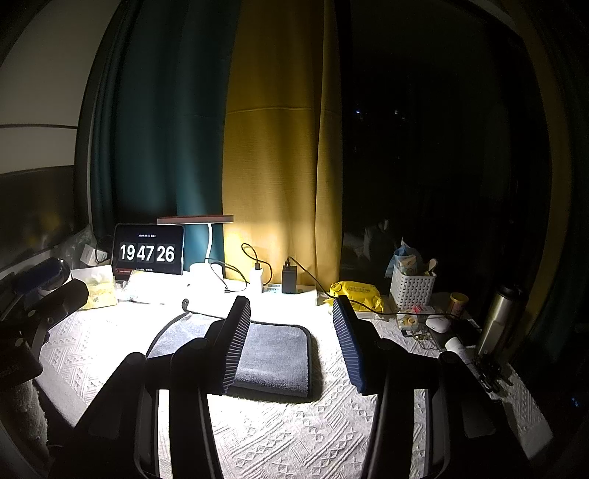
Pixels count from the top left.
<question>Can you tell how far the spot at [289, 205] is from the camera? In m, please. Use a full sentence.</question>
<answer>The image puts the spot at [289, 205] at a depth of 0.577 metres.</answer>
<question>Depth estimate for the spot at [120, 123], please. In m, please. Use a full sentence.</question>
<answer>The scene depth at the spot at [120, 123] is 0.528 metres.</answer>
<question>Point to the towel.</question>
<answer>[274, 359]</answer>
<question>Say the depth of the white basket. In m, please. Use a full sentence.</question>
<answer>The distance from the camera to the white basket is 0.503 metres.</answer>
